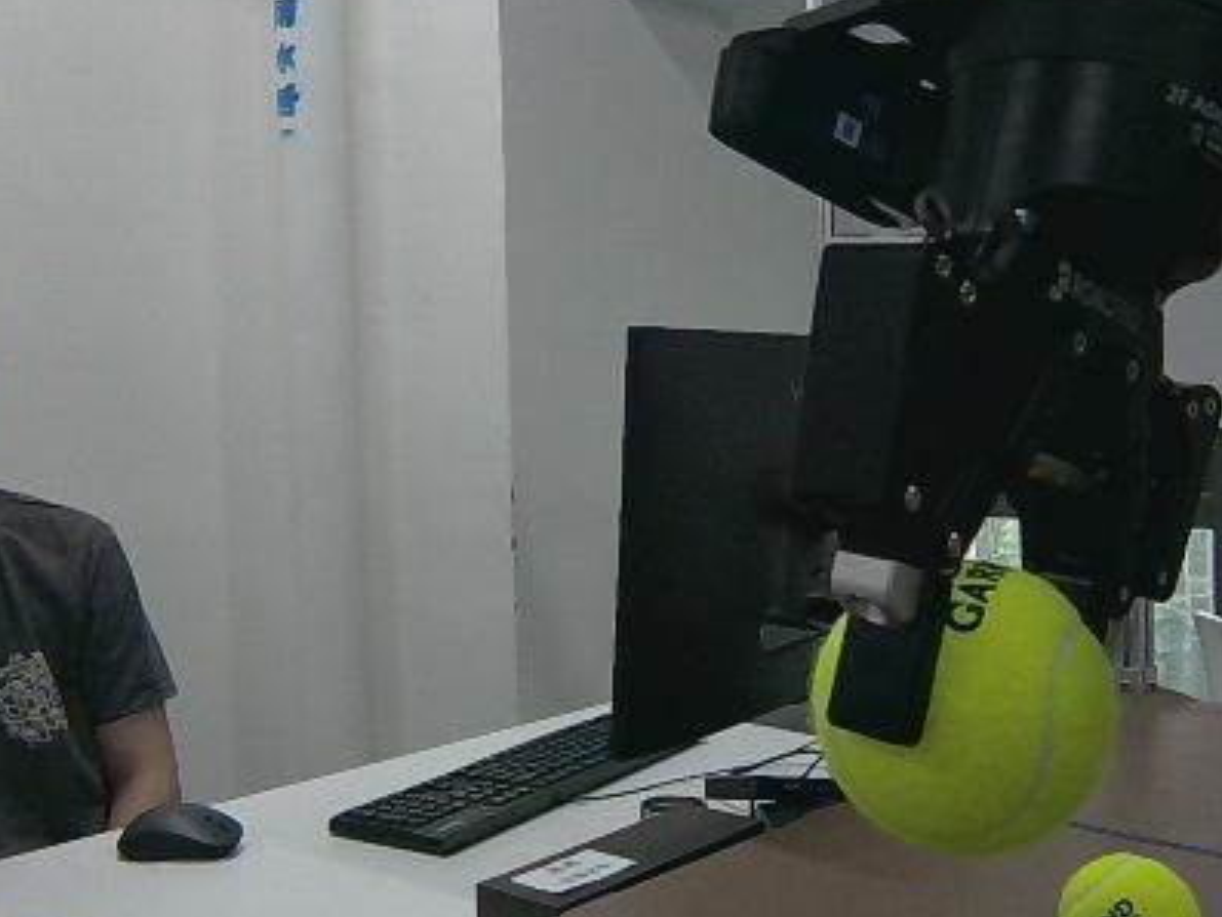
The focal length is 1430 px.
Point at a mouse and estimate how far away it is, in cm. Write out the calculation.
Position in the image: (176, 832)
Opposite edges: (121, 830), (241, 830)
Apparent span = 241 - 121 = 120 px
Physical span ≈ 10.2 cm
Distance = focal length * physical span / apparent span = 1430 * 10.2 / 120 = 121.5 cm
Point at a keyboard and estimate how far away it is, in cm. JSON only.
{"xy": [512, 786], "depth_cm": 138.8}
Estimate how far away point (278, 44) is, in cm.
247.5
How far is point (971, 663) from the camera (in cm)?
30.2
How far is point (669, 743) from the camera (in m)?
1.07
